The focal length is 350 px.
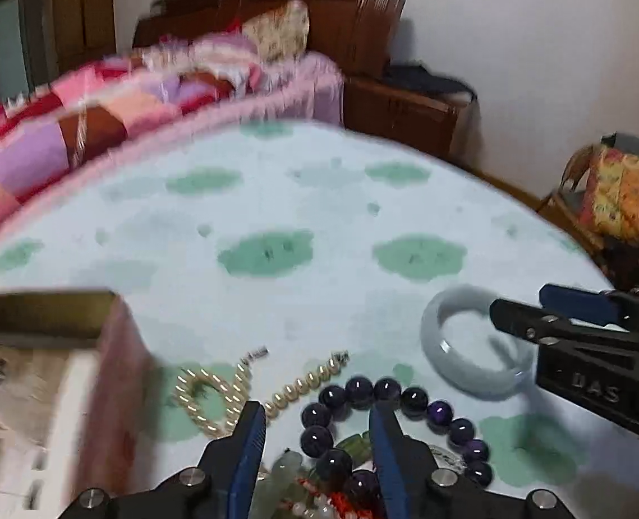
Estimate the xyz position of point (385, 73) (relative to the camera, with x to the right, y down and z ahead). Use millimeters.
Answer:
(311, -908, 1471)

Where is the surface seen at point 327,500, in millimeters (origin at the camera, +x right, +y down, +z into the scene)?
(3, 87, 103)

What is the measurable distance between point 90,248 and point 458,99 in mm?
1542

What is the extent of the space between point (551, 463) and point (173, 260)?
262 millimetres

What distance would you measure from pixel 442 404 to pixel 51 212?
14.44 inches

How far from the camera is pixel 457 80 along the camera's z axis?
145.8 centimetres

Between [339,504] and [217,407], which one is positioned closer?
[339,504]

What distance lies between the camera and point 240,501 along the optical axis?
0.063m

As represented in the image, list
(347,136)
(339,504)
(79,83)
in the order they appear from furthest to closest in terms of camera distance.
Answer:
(79,83) → (347,136) → (339,504)

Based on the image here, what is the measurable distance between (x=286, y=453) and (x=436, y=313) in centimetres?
11.9

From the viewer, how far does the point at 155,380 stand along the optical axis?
0.155m

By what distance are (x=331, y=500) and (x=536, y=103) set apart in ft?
6.027

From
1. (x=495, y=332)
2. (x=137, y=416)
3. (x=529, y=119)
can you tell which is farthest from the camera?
(x=529, y=119)

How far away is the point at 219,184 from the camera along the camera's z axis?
0.974 ft

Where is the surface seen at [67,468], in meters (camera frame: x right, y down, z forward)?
(-0.120, 0.091, 0.106)

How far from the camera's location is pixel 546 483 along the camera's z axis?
115mm

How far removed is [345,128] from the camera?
1.567 metres

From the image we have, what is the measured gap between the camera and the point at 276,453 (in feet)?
0.434

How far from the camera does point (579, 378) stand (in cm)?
8.9

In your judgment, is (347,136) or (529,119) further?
(529,119)

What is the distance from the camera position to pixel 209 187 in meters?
0.293

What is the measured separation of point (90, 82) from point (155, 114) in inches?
15.38

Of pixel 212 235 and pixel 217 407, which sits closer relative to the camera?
pixel 217 407
